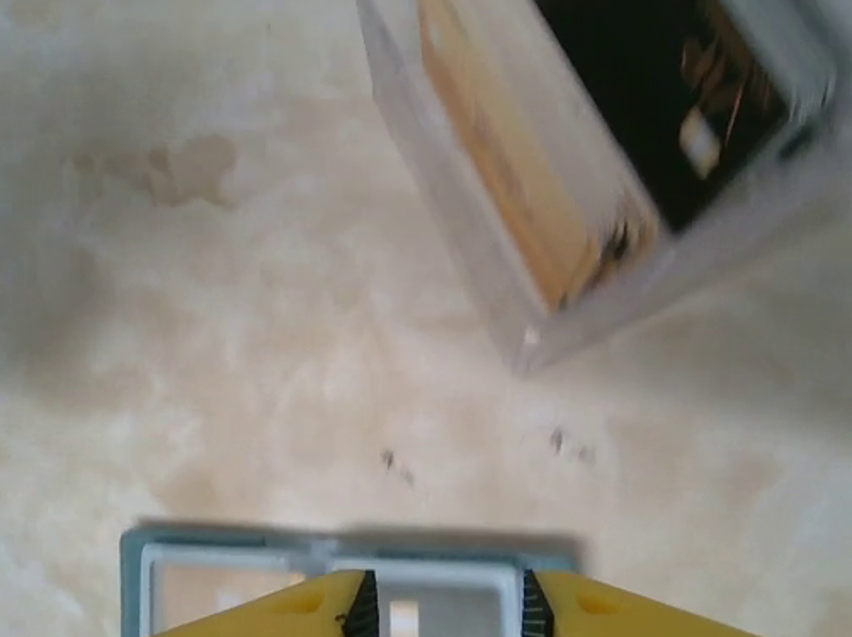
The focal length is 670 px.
The gap between the jaw tips and the black VIP card at column 675, row 80 is about 10.9 centimetres.
